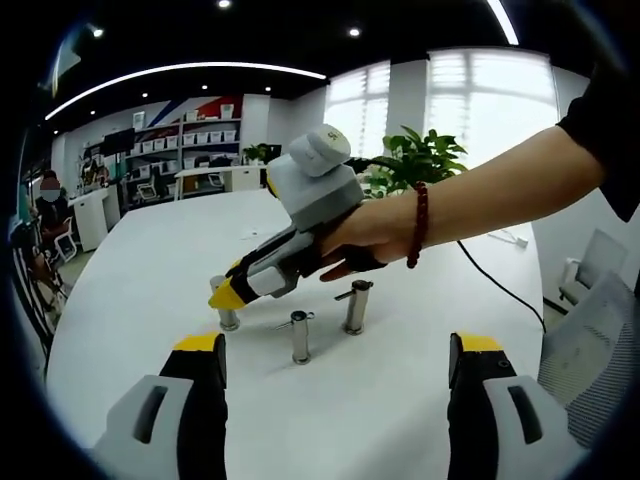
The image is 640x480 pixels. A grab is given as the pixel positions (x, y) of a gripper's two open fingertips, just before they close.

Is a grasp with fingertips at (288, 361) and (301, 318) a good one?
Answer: Yes

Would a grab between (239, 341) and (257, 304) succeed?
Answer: No

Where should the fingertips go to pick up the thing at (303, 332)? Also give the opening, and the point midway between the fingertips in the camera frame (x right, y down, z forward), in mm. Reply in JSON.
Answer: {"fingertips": [[272, 345], [325, 333]], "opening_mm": 51, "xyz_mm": [-30, 87, 176]}

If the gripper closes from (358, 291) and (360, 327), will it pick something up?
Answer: Yes

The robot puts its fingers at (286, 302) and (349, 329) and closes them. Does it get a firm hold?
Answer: No

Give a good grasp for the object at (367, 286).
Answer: [[337, 293], [371, 326]]

